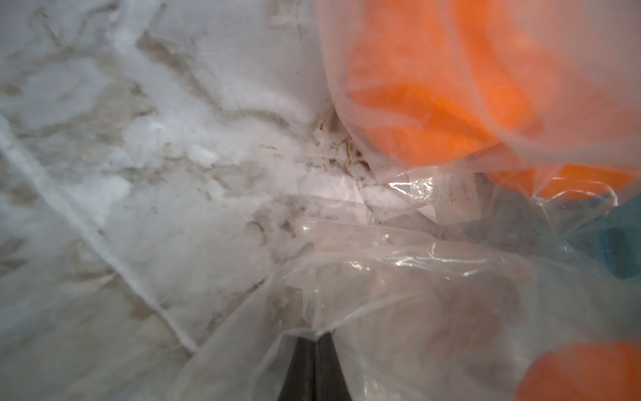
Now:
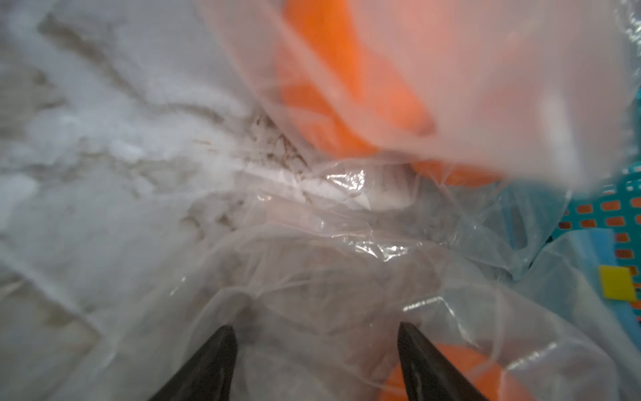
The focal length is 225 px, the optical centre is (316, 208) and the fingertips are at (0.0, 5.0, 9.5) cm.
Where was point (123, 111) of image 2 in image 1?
[200, 117]
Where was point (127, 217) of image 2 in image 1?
[200, 218]
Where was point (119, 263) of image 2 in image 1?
[192, 264]
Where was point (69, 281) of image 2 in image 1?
[150, 278]
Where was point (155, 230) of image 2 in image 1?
[223, 232]
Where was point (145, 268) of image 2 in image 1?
[214, 270]
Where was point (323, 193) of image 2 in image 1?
[385, 202]
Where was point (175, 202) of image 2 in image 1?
[242, 205]
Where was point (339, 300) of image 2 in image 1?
[402, 322]
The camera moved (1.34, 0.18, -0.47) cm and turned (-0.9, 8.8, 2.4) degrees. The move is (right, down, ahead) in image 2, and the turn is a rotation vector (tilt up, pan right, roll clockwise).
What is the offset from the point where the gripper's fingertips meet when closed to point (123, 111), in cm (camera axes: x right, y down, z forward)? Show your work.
Same point in image 1: (200, 117)
Lens distortion: small
With the camera's turn undone = (200, 117) rotated by (0.9, -8.8, -2.4) degrees = (147, 110)
Disparity in x = 147 - 123 = 24 px
Pixels from centre = 147 - 316 = -169 px
Depth = (focal length * move right - pixels from centre * move ahead) / disparity = (225 * 1.34 - (-169) * (-0.47)) / 24 = (301.5 - 79.43) / 24 = 222.07 / 24 = 9.3 cm
Right of the camera ~ -8.0 cm
Down from the camera ~ -3.8 cm
From the fingertips = (right, down, depth) - fingertips = (-8.0, -3.8, 9.3) - (0.0, 5.0, 9.5) = (-8.0, -8.8, -0.2) cm
Between the fingers? no
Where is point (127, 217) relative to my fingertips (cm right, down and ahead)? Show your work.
Same point in image 1: (200, 218)
Lens distortion: small
With the camera's turn undone = (200, 218) rotated by (0.9, -8.8, -2.4) degrees = (153, 221)
Disparity in x = 153 - 127 = 26 px
Pixels from centre = 153 - 316 = -163 px
Depth = (focal length * move right - pixels from centre * move ahead) / disparity = (225 * 1.34 - (-163) * (-0.47)) / 26 = (301.5 - 76.61) / 26 = 224.89 / 26 = 8.6 cm
Right of the camera = (x - centre x) * depth / focal length = (127 - 316) * 8.6 / 225 = -7.2 cm
Down from the camera = (y - centre y) * depth / focal length = (217 - 208) * 8.6 / 225 = 0.3 cm
From the fingertips = (right, down, depth) - fingertips = (-7.2, 0.3, 8.6) - (0.0, 5.0, 9.5) = (-7.2, -4.7, -0.9) cm
Between the fingers? no
